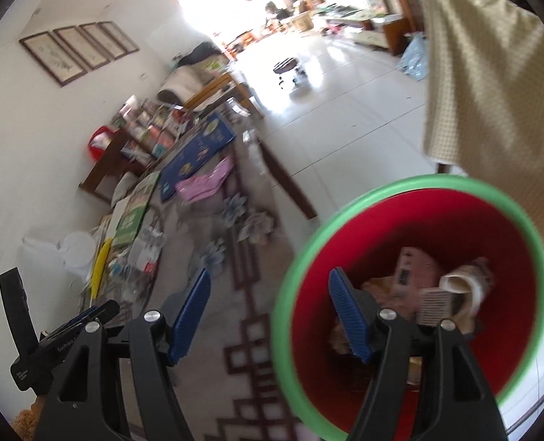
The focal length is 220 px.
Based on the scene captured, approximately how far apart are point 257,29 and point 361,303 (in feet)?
19.085

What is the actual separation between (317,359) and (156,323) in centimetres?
16.8

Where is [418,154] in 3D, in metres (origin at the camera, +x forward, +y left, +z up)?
(1.001, -0.817, 0.362)

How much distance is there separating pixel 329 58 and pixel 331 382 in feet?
9.538

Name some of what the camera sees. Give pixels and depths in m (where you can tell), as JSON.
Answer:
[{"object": "cream checked cloth", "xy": [488, 97]}, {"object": "pale paper cup", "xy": [467, 284]}, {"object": "bin", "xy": [452, 212], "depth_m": 0.167}, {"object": "pinkish carton", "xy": [413, 266], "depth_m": 0.236}]

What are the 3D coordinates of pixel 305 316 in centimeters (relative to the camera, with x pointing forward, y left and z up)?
(18.5, -3.0, -8.6)

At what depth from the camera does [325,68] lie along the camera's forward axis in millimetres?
1983

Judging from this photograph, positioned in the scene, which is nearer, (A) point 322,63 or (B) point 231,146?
(B) point 231,146

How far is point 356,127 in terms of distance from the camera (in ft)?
4.379

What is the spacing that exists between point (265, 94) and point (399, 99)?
62.40 inches

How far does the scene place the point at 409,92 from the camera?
48.04 inches

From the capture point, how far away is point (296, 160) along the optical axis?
146.8 centimetres

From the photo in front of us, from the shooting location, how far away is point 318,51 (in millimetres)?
2332

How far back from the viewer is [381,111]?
128.6cm

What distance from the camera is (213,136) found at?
0.532 meters

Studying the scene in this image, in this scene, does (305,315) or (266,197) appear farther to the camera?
(266,197)

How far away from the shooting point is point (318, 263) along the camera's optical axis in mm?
196

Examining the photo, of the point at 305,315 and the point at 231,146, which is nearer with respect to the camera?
the point at 305,315
